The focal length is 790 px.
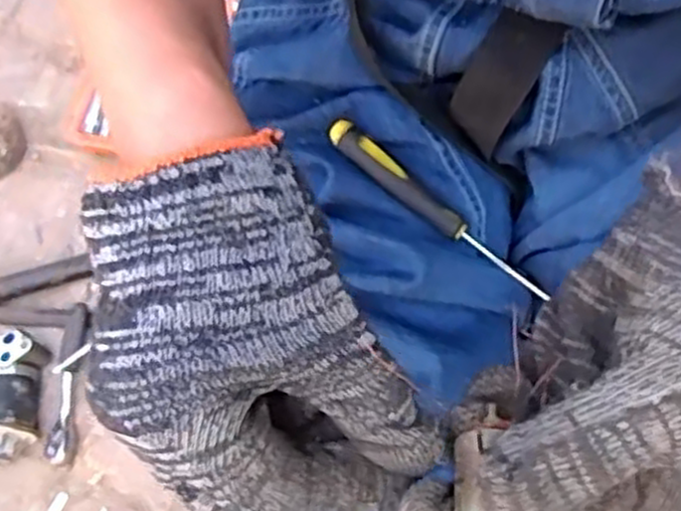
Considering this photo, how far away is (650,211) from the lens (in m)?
0.244

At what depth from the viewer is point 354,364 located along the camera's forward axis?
231 millimetres

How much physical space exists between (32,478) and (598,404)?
2.229 feet

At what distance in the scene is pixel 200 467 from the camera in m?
0.216

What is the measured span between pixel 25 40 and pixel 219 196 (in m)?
0.888

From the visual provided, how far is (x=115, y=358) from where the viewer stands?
0.218 meters

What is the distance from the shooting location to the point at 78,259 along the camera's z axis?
808mm

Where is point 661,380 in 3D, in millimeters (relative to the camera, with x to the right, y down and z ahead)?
(86, 33, 202)

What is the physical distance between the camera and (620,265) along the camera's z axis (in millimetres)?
243

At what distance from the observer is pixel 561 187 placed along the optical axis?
0.403 meters

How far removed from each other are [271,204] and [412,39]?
0.189m

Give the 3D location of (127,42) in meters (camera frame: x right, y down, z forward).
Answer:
(-0.066, -0.067, 0.255)

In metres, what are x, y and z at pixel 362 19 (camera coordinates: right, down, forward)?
(0.013, -0.120, 0.399)

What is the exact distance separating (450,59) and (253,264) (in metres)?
0.203

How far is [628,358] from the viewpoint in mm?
210

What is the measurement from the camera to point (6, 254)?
0.872m

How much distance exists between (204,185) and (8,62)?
2.866 ft

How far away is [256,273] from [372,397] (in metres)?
0.051
